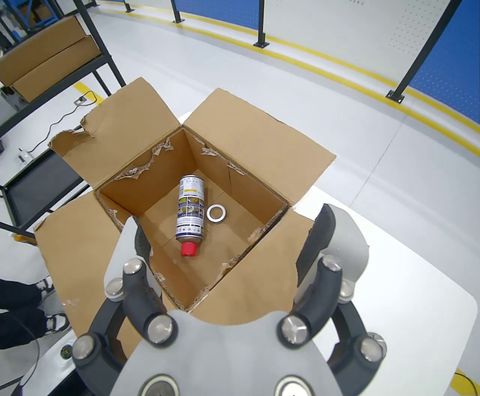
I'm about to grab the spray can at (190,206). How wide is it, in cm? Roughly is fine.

about 6 centimeters

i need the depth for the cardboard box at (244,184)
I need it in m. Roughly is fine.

about 0.38 meters

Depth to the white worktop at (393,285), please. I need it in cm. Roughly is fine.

about 37 centimeters

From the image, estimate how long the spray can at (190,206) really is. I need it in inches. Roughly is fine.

about 7 inches

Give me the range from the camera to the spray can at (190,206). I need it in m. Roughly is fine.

about 0.42 meters

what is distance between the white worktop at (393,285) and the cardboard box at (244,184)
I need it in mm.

about 391 millimeters

